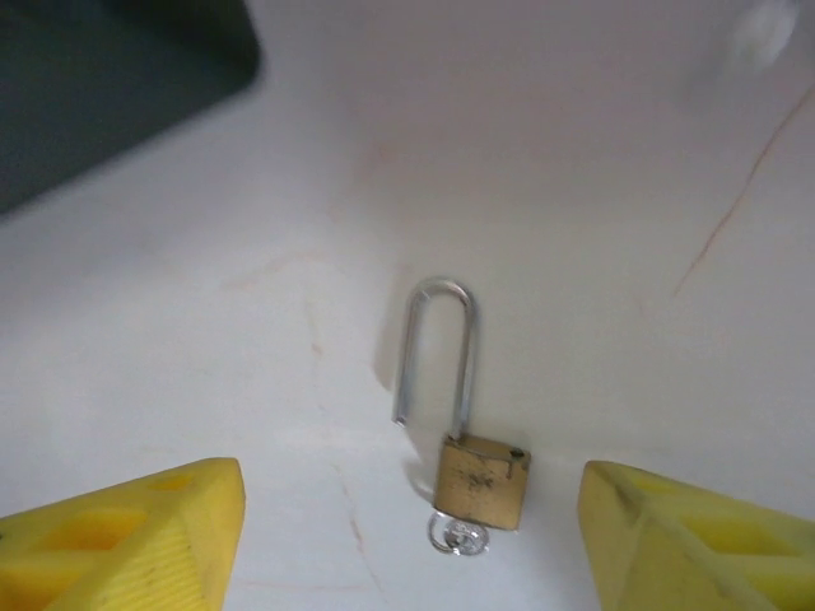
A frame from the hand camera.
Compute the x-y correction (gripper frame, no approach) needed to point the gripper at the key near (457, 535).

To line the gripper up with the key near (457, 535) in its own frame, it should move 1.8 cm to the right and 8.8 cm down.

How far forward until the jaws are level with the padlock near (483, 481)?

5.2 cm in the pointing direction.

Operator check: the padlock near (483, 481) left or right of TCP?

It's right for the padlock near (483, 481).

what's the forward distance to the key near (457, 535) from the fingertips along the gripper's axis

5.9 cm from the fingertips.

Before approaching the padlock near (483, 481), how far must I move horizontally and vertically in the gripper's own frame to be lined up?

The in-plane displacement from the gripper axis to the padlock near (483, 481) amounts to 2.4 cm to the right and 5.3 cm down.

